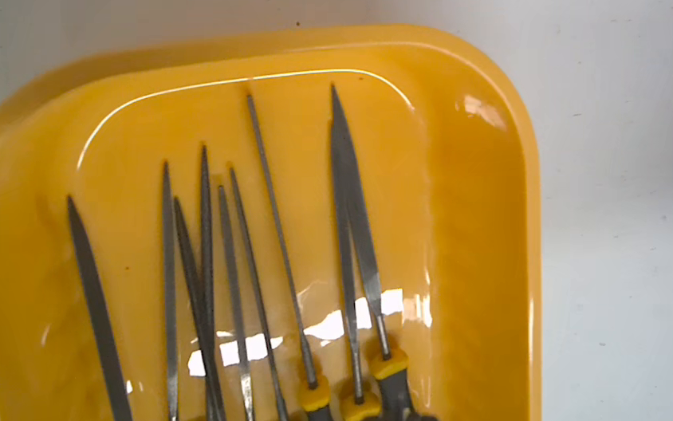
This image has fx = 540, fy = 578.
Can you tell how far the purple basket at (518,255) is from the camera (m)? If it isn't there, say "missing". missing
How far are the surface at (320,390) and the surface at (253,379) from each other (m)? 0.029 m
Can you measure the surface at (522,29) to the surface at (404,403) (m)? 0.167 m
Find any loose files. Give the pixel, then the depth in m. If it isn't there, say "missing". (231,328), 0.235 m
